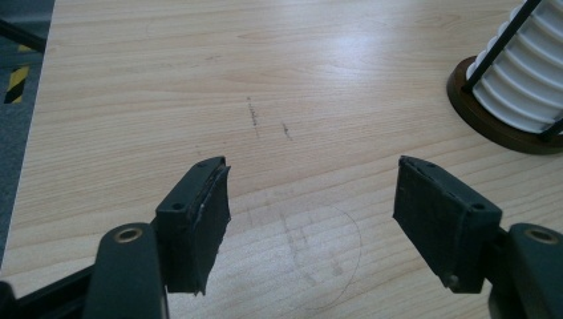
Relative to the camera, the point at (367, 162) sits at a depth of 20.2 cm.
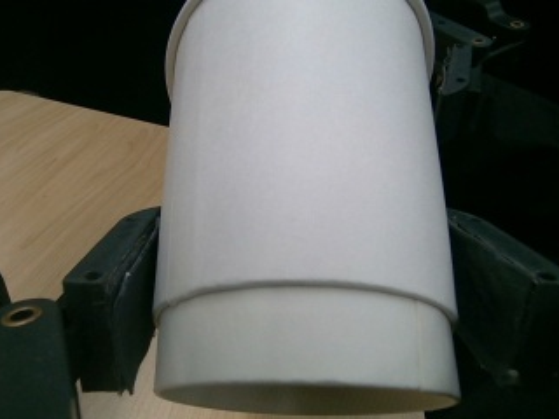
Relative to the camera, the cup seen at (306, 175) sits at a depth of 6.2 cm.
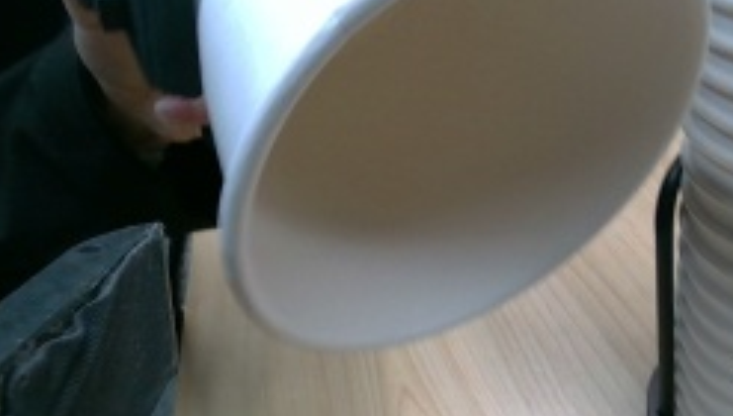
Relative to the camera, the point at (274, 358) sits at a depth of 38.2 cm.
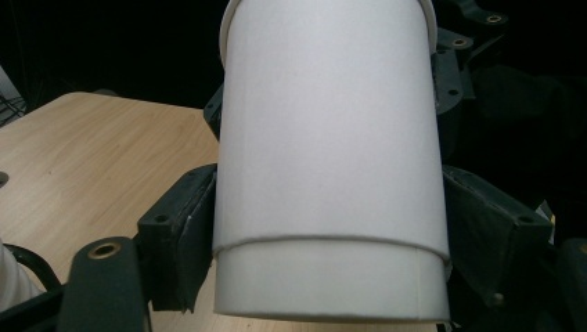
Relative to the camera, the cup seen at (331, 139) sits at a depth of 6.3 cm.
